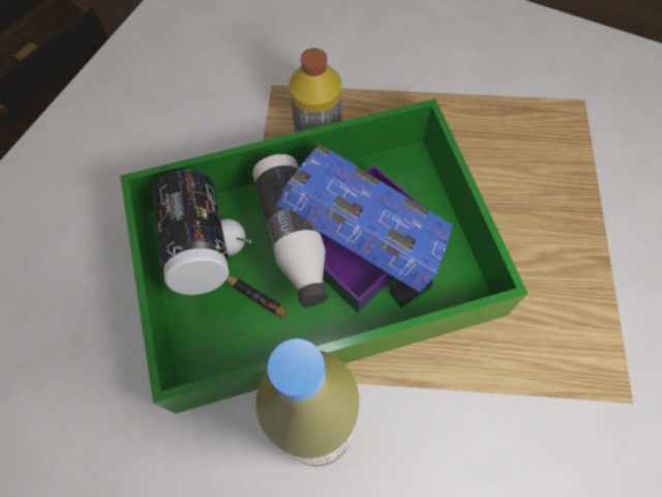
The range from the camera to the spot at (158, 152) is 702 millimeters.
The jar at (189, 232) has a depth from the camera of 526 millimeters.
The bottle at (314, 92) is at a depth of 605 millimeters.
